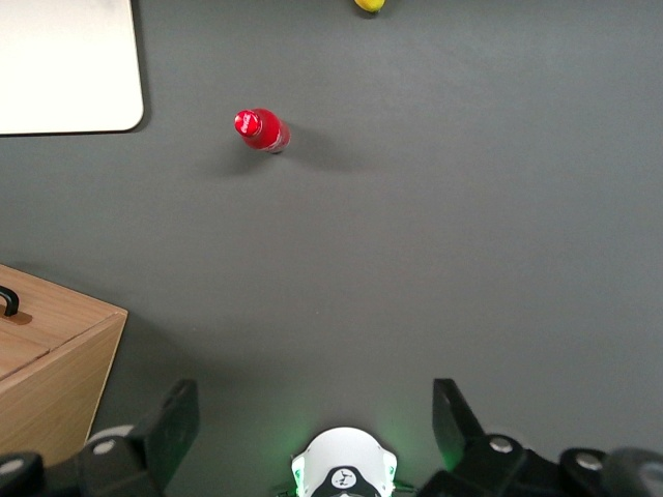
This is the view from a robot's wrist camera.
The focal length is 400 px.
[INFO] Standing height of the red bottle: 17.8 centimetres
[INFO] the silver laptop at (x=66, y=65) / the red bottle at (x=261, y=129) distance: 36.6 centimetres
